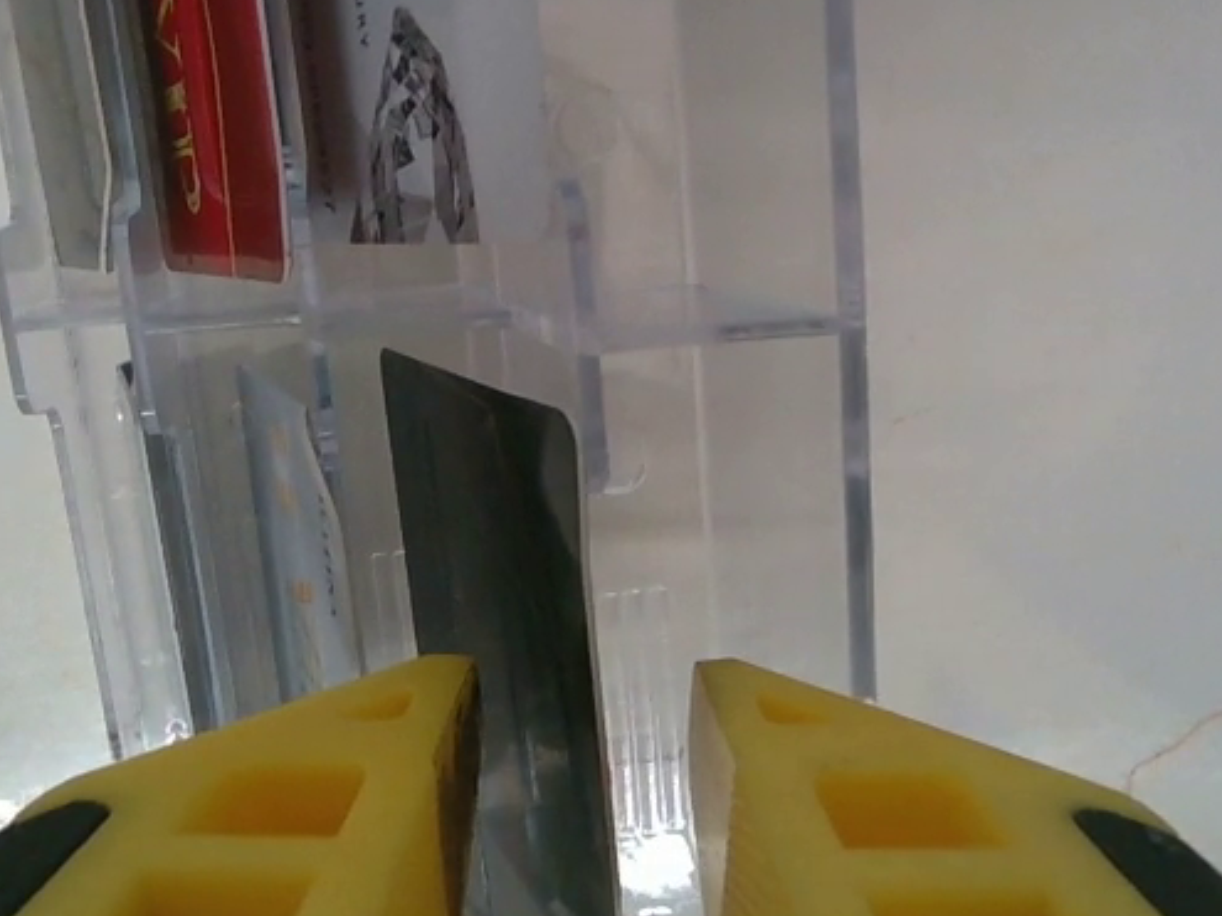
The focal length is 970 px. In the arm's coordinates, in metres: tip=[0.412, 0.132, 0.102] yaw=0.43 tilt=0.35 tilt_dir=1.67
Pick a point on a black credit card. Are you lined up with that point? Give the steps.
Black credit card: at (492, 554)
Where the gripper would land: (586, 702)
Offset right in the picture ≈ -0.009 m
Offset up in the picture ≈ 0.014 m
Picture right, in the arm's axes = (cos(yaw), sin(yaw)) = (cos(0.43), sin(0.43)) = (0.909, 0.417)
Picture up, in the arm's axes = (-sin(yaw), cos(yaw)) = (-0.417, 0.909)
Move = offset right * picture right + offset up * picture up = -0.009 * (0.909, 0.417) + 0.014 * (-0.417, 0.909) = (-0.014, 0.009) m
Goal = tip + move = (0.412, 0.132) + (-0.014, 0.009) = (0.398, 0.141) m
Length of the move = sqrt((-0.014)^2 + 0.009^2) = 0.017 m
Lined up (within 0.02 m)? 0.017 < 0.02, so yes
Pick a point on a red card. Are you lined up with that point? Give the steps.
Red card: at (203, 11)
Where the gripper would land: (586, 702)
Offset right in the picture ≈ -0.040 m
Offset up in the picture ≈ 0.069 m
Picture right, in the arm's axes = (cos(yaw), sin(yaw)) = (cos(0.43), sin(0.43)) = (0.909, 0.417)
Picture up, in the arm's axes = (-sin(yaw), cos(yaw)) = (-0.417, 0.909)
Move = offset right * picture right + offset up * picture up = -0.040 * (0.909, 0.417) + 0.069 * (-0.417, 0.909) = (-0.065, 0.046) m
Goal = tip + move = (0.412, 0.132) + (-0.065, 0.046) = (0.347, 0.178) m
Length of the move = sqrt((-0.065)^2 + 0.046^2) = 0.080 m
Lined up (within 0.02 m)? 0.080 >= 0.02, so no
